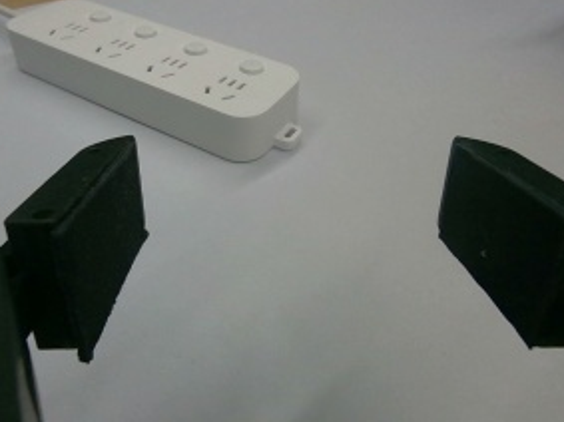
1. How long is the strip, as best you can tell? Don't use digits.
eight inches
